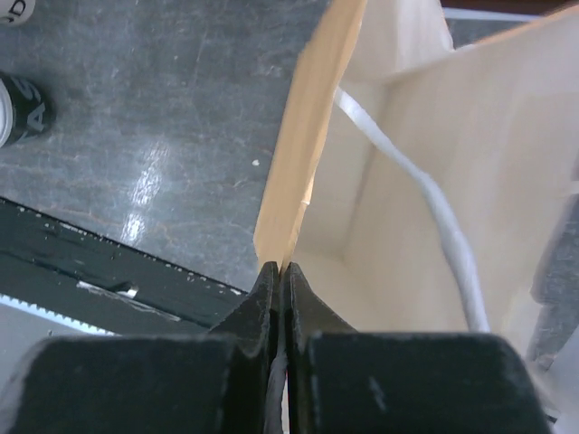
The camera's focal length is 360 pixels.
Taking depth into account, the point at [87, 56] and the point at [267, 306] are 39.0 cm apart.
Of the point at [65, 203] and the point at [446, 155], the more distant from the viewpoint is the point at [65, 203].
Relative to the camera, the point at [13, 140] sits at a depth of 31.7 cm.
